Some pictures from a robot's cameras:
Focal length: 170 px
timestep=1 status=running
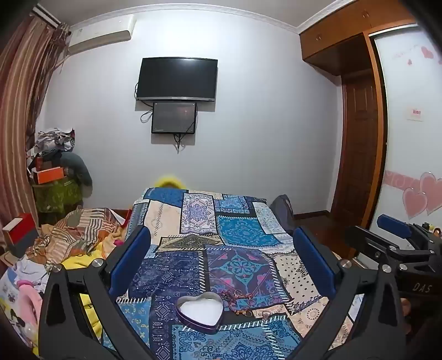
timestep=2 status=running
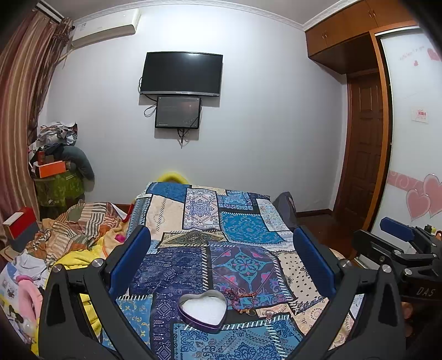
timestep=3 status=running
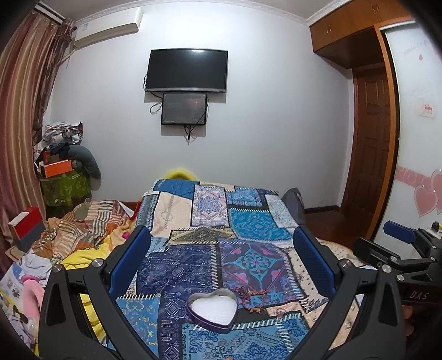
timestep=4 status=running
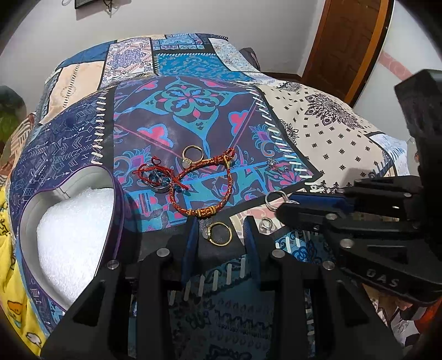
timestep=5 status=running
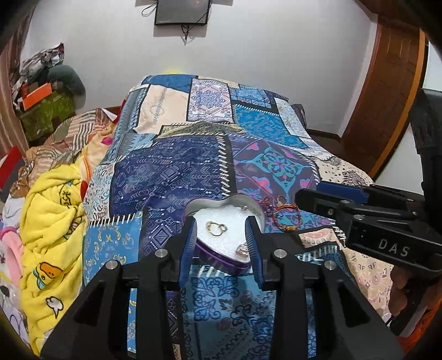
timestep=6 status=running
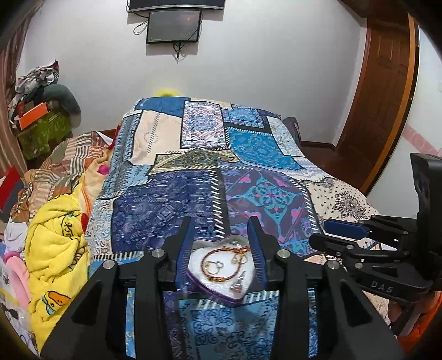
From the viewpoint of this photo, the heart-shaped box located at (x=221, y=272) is 0.2 meters away.
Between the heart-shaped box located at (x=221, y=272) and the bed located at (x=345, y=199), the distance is 0.3 meters.
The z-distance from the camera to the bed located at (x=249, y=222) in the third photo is 0.8 meters.
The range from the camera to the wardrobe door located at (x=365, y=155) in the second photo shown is 1.5 meters.
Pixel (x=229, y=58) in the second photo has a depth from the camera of 1.4 meters.
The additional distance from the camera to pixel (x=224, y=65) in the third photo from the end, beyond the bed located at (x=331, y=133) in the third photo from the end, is 0.3 meters.
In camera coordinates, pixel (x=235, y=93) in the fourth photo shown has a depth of 0.2 meters.
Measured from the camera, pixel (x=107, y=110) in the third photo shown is 1.3 meters away.
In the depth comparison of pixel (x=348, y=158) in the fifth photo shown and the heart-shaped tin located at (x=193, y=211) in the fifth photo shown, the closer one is the heart-shaped tin located at (x=193, y=211) in the fifth photo shown.
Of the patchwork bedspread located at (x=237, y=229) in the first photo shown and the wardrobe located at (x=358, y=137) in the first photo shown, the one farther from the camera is the wardrobe.
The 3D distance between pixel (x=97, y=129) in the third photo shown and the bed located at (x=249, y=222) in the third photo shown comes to 1.6 meters.
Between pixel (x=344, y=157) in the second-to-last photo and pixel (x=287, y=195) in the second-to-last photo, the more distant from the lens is pixel (x=344, y=157) in the second-to-last photo.
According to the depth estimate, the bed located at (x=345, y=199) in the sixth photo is 0.3 meters from the camera.
